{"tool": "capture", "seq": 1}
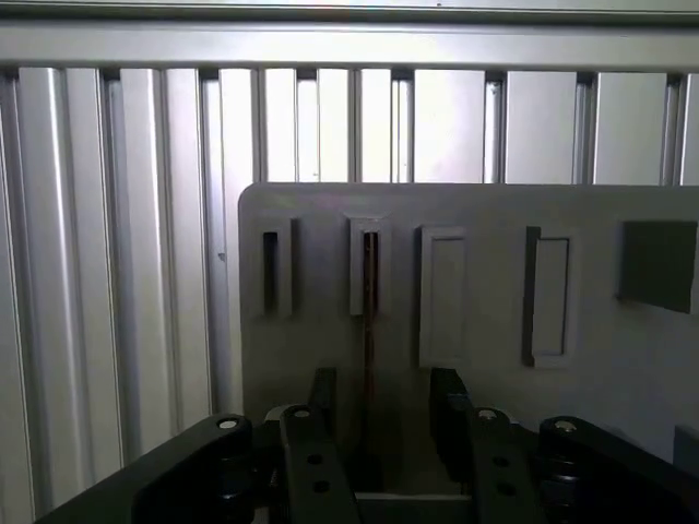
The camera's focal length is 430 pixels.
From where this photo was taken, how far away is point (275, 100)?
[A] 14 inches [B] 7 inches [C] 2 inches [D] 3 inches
B
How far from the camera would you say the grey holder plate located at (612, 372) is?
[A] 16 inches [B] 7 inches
B
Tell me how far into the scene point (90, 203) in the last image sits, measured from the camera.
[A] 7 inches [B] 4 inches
A
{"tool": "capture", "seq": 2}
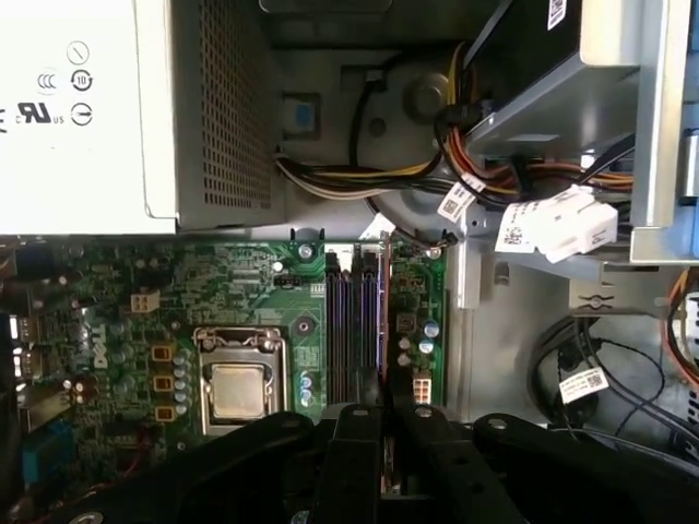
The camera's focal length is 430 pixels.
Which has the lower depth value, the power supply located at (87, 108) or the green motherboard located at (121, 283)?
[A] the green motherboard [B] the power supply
B
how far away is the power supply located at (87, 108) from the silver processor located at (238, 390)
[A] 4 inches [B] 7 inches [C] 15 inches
B
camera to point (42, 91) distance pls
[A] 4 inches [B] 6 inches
A
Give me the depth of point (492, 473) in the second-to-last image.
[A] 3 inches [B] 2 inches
A
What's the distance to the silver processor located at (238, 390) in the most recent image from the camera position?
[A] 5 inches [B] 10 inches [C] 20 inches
B
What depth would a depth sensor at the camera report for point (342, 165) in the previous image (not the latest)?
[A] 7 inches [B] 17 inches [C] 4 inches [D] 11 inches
A
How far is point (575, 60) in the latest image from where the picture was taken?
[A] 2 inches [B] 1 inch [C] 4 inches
C
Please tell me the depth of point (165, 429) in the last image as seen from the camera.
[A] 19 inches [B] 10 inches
B
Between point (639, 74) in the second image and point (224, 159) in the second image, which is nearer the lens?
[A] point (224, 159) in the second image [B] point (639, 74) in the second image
B
